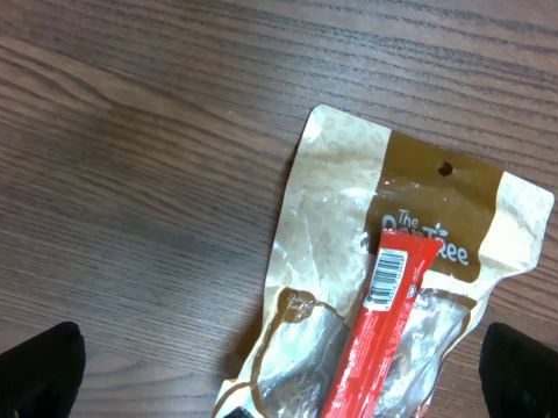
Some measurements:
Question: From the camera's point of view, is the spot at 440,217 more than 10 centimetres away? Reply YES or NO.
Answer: YES

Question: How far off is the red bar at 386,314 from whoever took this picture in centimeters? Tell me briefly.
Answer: 19.7 centimetres from the camera.

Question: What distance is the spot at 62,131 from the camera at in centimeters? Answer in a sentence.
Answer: The spot at 62,131 sits about 18.9 centimetres away.

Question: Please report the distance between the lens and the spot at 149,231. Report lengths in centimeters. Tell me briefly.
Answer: 20.9 centimetres from the camera.

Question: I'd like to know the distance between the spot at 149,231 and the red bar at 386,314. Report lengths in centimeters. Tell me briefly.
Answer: Around 13.6 centimetres, point to point.

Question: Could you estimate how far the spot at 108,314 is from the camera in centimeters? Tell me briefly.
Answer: Roughly 22.4 centimetres from the viewpoint.

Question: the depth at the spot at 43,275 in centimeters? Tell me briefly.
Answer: 21.3 centimetres.

